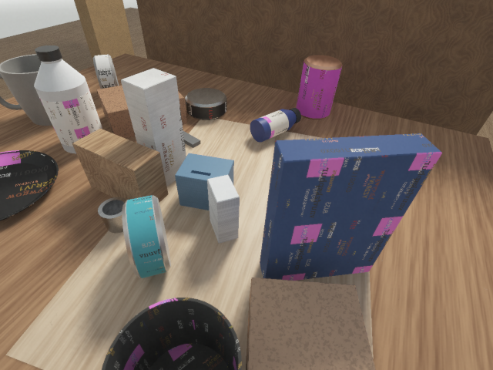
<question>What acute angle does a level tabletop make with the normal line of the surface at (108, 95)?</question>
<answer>roughly 90 degrees</answer>
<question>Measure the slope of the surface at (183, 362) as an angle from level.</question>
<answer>roughly 0 degrees</answer>
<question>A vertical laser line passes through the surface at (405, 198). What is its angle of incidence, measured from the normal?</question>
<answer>roughly 90 degrees</answer>
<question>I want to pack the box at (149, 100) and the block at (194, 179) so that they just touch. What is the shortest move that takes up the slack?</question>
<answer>roughly 22 millimeters</answer>
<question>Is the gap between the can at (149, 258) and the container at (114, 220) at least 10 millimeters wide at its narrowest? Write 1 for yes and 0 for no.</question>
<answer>1</answer>
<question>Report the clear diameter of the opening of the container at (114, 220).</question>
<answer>roughly 27 millimeters</answer>
